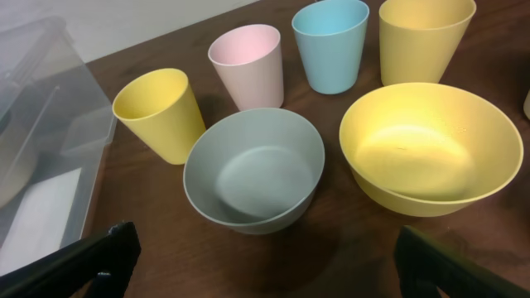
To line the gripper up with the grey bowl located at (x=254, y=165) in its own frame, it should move 0.9 centimeters left and 5.9 centimeters down.
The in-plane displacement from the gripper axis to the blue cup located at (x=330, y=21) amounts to 7.4 centimeters right and 7.6 centimeters up.
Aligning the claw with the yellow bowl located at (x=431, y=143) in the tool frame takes 15.3 centimeters right and 2.6 centimeters down.
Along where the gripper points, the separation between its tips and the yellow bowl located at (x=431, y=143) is 15.3 centimeters.
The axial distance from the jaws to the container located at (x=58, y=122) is 18.8 centimeters.
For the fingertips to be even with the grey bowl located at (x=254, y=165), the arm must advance 17.0 centimeters.
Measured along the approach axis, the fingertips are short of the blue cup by 26.2 centimeters.
